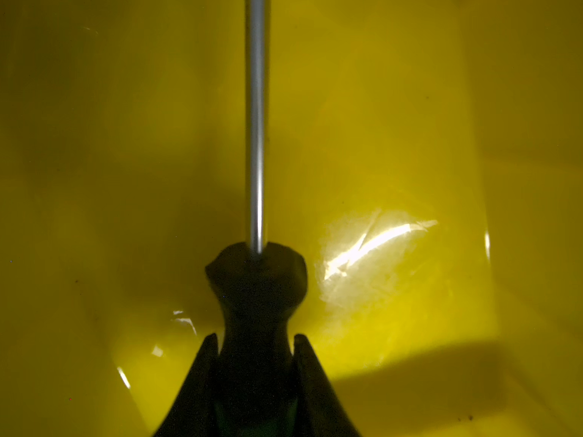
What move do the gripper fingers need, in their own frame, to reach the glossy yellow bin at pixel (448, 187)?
Travel 6.9 centimetres to the right, 5.3 centimetres up and 2.4 centimetres forward.
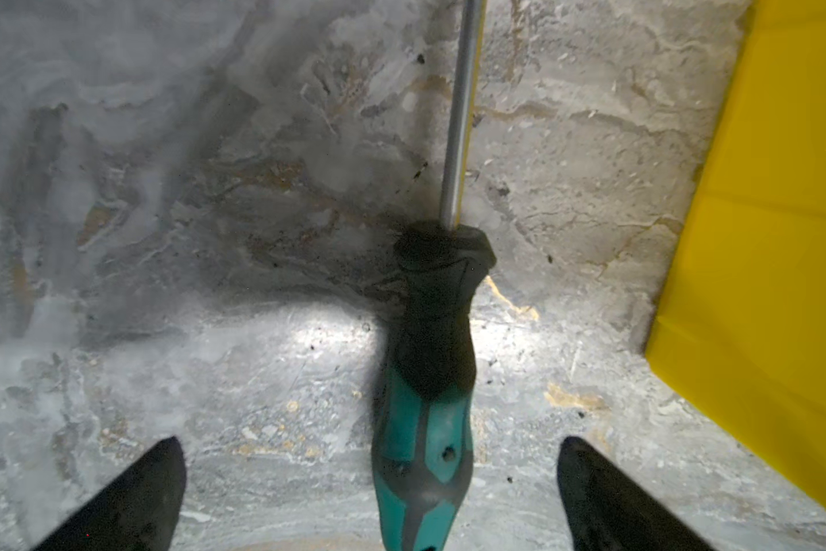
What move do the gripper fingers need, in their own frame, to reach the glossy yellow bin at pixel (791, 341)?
Travel 10.8 centimetres to the right, 2.3 centimetres up and 1.7 centimetres forward.
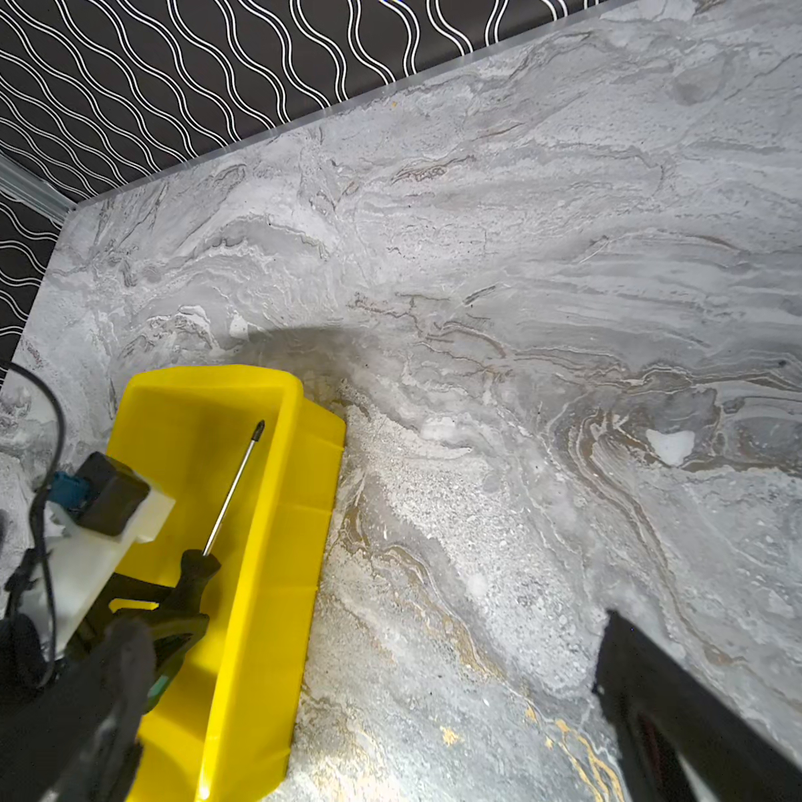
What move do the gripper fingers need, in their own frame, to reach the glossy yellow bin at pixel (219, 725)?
Travel 8.0 centimetres to the left, 16.0 centimetres down and 7.2 centimetres forward.
